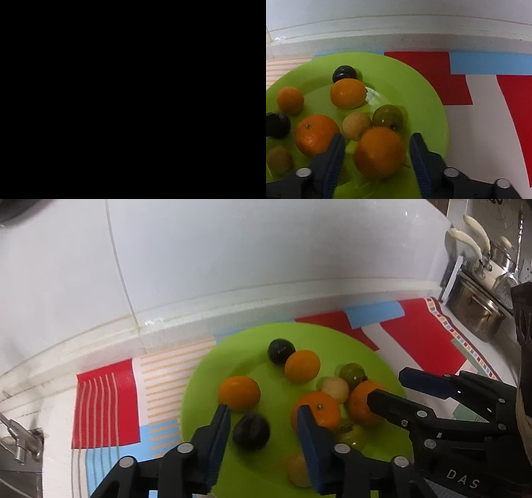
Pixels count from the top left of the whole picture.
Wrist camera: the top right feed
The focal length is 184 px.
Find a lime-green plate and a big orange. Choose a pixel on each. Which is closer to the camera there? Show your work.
Lime-green plate: at (428, 109), depth ≈ 16.6 cm
Big orange: at (379, 151), depth ≈ 12.2 cm
Depths: 12.2 < 16.6
Closer: big orange
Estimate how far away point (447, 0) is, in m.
0.20
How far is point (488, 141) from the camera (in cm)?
15.1
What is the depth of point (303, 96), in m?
0.19
